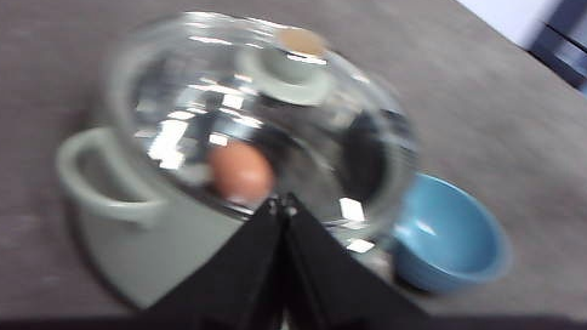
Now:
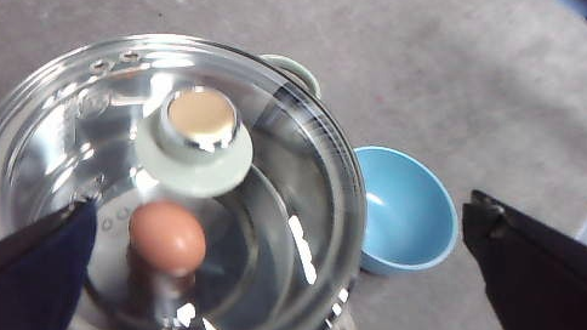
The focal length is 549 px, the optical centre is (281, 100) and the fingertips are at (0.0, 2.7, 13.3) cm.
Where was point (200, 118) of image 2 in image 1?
[299, 45]
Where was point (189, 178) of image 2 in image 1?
[278, 87]
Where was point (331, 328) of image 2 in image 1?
[370, 252]
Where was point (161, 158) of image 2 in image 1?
[262, 72]
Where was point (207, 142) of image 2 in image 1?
[301, 58]
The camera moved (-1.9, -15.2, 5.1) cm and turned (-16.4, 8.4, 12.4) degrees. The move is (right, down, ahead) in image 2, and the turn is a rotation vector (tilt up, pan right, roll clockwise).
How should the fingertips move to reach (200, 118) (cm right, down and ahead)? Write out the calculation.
Match in image 1: (299, 45)
Lens distortion: small
Without the rotation = (299, 45) rotated by (16.4, -8.4, -12.4) degrees = (185, -117)
Parallax in y = -117 − 118 = -235 px
Pixels from centre = -117 − 100 = -217 px
Depth = (focal length × move down − pixels from centre × move ahead) ÷ parallax = (549 × (-15.2) − (-217) × 5.1) ÷ (-235) = (-8344.8 − (-1106.7)) ÷ (-235) = -7238.1 ÷ (-235) = 30.8 cm
Right of the camera = (x − centre x) × depth ÷ focal length = (200 − 281) × 30.8 ÷ 549 = -4.5 cm
Down from the camera = (y − centre y) × depth ÷ focal length = (118 − 100) × 30.8 ÷ 549 = 1.0 cm
From the fingertips = (right, down, depth) − fingertips = (-4.5, 1.0, 30.8) − (0.0, 2.7, 13.3) = (-4.5, -1.7, 17.5) cm
Would the fingertips close on that exact spot? no
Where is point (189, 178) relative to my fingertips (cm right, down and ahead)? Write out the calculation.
Match in image 1: (278, 87)
Lens distortion: small
Without the rotation = (278, 87) rotated by (16.4, -8.4, -12.4) degrees = (174, -66)
Parallax in y = -66 − 178 = -244 px
Pixels from centre = -66 − 100 = -166 px
Depth = (focal length × move down − pixels from centre × move ahead) ÷ parallax = (549 × (-15.2) − (-166) × 5.1) ÷ (-244) = (-8344.8 − (-846.6)) ÷ (-244) = -7498.2 ÷ (-244) = 30.7 cm
Right of the camera = (x − centre x) × depth ÷ focal length = (189 − 281) × 30.7 ÷ 549 = -5.1 cm
Down from the camera = (y − centre y) × depth ÷ focal length = (178 − 100) × 30.7 ÷ 549 = 4.4 cm
From the fingertips = (right, down, depth) − fingertips = (-5.1, 4.4, 30.7) − (0.0, 2.7, 13.3) = (-5.1, 1.7, 17.4) cm
Would the fingertips close on that exact spot? no
